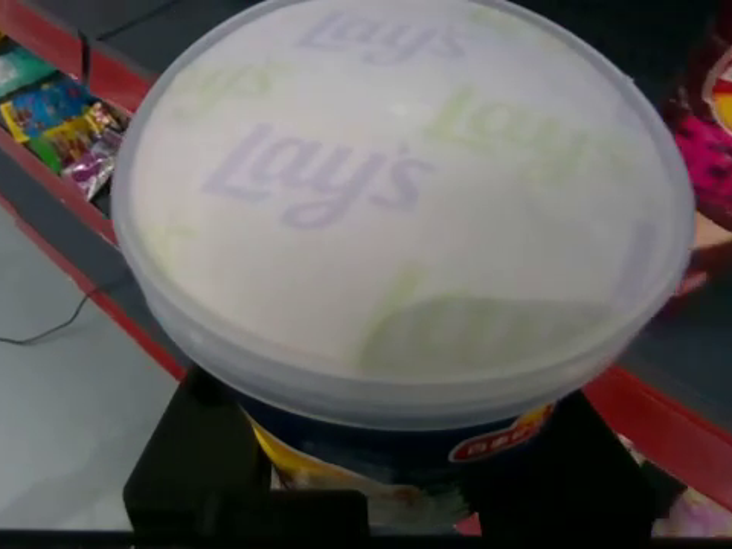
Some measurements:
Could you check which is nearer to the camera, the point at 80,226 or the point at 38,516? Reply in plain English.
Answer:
Going with the point at 38,516.
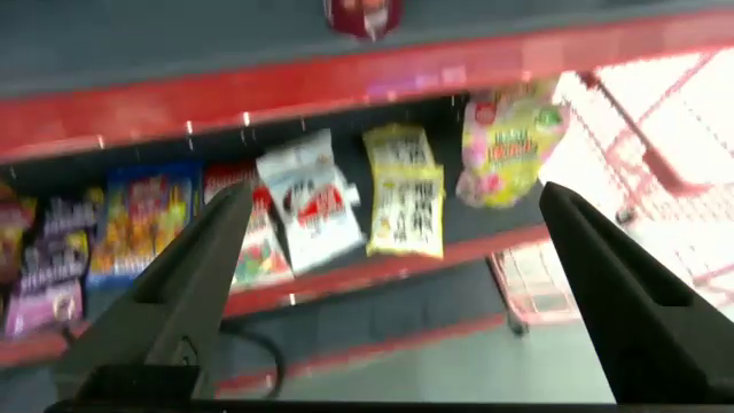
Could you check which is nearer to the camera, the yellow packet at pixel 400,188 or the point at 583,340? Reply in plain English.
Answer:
Going with the yellow packet at pixel 400,188.
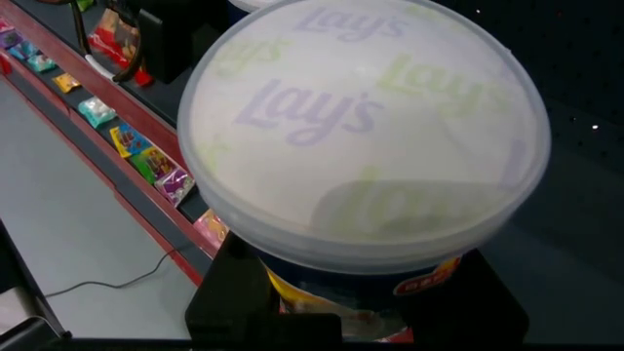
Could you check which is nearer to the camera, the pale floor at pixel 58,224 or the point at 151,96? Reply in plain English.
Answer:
Going with the point at 151,96.
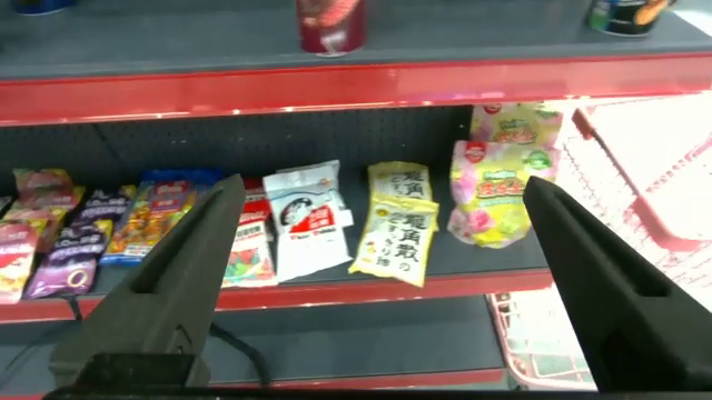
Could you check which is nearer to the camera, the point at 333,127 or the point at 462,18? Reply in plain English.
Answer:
Going with the point at 462,18.
